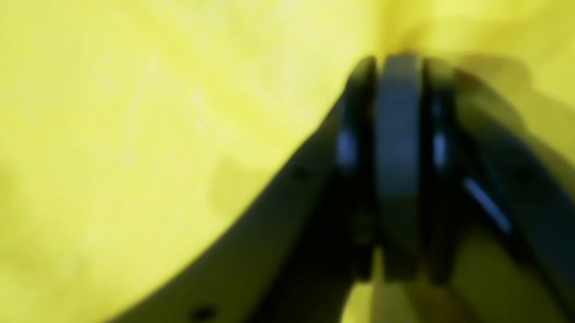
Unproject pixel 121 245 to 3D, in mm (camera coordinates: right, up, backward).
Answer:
(-40, -21, -148)

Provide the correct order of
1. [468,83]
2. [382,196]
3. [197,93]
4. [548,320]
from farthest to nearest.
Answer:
1. [197,93]
2. [468,83]
3. [382,196]
4. [548,320]

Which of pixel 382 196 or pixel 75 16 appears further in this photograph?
pixel 75 16

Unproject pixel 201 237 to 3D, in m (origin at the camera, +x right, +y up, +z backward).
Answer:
(-0.020, -0.018, -0.138)

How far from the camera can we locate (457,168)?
3.42 inches

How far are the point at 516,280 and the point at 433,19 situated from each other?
0.067 metres

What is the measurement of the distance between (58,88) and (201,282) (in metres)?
0.108

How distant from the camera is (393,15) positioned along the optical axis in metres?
0.120

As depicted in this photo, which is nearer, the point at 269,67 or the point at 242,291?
the point at 242,291

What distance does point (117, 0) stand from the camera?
15.1cm

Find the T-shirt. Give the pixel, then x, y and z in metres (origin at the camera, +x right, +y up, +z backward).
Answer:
(81, 17), at (-0.053, 0.039, -0.155)

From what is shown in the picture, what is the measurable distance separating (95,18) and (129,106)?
27 millimetres

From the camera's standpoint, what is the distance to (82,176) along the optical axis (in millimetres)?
154

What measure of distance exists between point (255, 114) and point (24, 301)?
8.0 centimetres

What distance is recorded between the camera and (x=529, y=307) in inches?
2.65

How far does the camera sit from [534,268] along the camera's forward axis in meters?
0.064

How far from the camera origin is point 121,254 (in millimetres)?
148

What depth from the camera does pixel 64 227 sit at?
0.156 m
